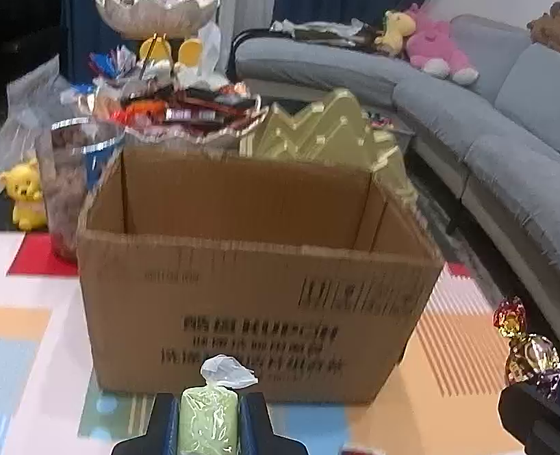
1. I'd like the distance from the camera to the green wrapped cake at (x=209, y=431). Give it in centimetres.
10
2. Estimate how far the green wrapped cake at (x=209, y=431) lies from point (x=313, y=0) in the physical scene. Give it in centimetres.
281
3. What's the camera's distance to point (x=357, y=53) (centimetres)?
203
4. What's the camera depth reading for point (x=426, y=35) (centimetres)?
223
5. Give me the depth of point (x=298, y=246). Give it in centimetres.
41
6. From the viewpoint of this shot, is point (x=313, y=0) under 400cm away? (Y/N)
Y.
7. Please report the distance between the lens and point (x=454, y=90). Give it in centimetres.
191
8. Estimate the distance between the camera and point (x=382, y=113). Give it in centimetres.
199
